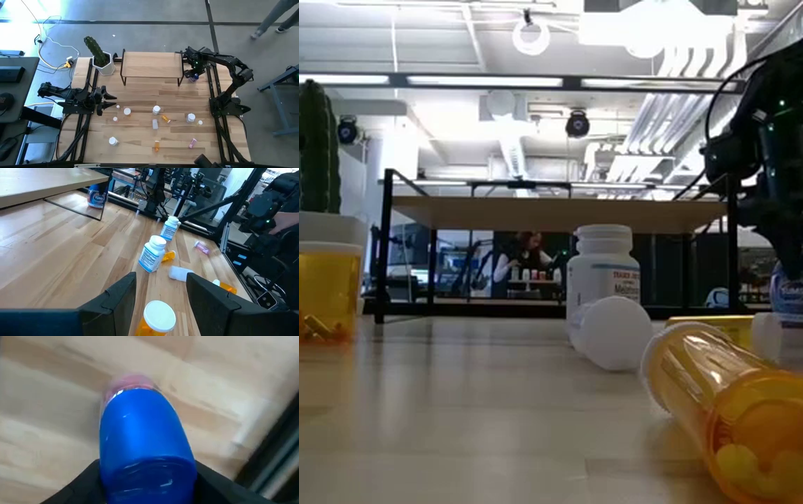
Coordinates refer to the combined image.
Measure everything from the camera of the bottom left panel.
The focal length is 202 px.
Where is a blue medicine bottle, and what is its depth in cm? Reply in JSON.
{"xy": [144, 463], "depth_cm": 7.7}
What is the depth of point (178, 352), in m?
0.151
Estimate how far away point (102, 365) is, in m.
0.151
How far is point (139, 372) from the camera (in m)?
0.155
